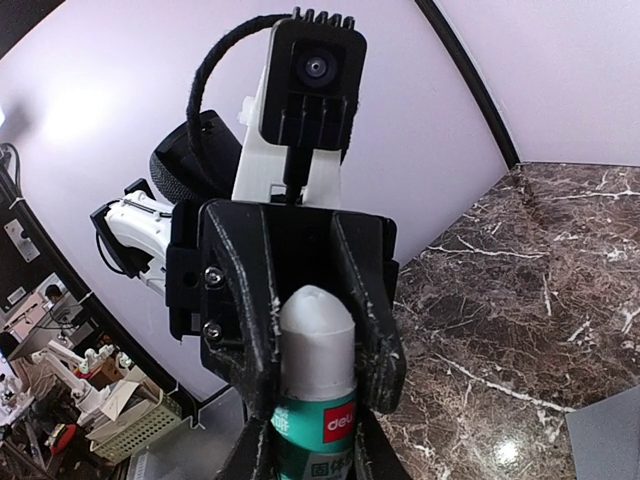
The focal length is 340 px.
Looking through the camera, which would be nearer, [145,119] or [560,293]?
[560,293]

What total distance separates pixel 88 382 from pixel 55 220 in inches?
30.93

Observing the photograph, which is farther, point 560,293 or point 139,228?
point 560,293

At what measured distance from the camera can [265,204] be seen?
0.130 meters

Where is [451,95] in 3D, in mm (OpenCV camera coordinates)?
(342, -353, 736)

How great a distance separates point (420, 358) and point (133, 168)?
611mm

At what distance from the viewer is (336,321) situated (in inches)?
3.04

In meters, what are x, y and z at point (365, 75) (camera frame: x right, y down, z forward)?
(0.117, -0.355, 0.674)

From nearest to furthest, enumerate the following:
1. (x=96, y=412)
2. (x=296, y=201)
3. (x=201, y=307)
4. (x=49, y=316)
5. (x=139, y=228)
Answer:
1. (x=201, y=307)
2. (x=296, y=201)
3. (x=139, y=228)
4. (x=49, y=316)
5. (x=96, y=412)

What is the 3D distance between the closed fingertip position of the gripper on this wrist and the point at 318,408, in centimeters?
2.6

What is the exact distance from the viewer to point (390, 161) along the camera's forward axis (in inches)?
28.38

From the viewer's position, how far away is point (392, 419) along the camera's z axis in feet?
1.333

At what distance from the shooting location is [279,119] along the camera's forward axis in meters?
0.127

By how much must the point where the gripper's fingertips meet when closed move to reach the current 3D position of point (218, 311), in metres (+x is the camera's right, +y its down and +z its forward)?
(-0.034, -0.026, 0.027)

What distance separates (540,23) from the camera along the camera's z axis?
46.7 centimetres

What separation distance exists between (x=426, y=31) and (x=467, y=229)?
48.6cm

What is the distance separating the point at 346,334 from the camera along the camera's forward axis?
0.252 feet

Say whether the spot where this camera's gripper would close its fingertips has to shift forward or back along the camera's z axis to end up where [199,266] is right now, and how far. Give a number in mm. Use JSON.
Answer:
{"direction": "forward", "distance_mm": 42}

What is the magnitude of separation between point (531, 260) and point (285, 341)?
1.768ft

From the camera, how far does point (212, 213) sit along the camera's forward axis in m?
0.115

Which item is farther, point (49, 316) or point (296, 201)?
point (49, 316)

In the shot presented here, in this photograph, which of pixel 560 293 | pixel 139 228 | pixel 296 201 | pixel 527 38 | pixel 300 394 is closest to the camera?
pixel 300 394

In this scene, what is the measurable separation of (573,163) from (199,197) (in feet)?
2.616

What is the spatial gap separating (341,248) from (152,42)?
2.222 feet

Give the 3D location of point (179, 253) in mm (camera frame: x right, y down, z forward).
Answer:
(-54, 5, 133)

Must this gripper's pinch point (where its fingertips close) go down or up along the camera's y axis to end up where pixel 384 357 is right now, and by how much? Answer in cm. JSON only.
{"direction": "up", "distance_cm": 2.4}

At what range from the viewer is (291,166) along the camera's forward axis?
143 millimetres
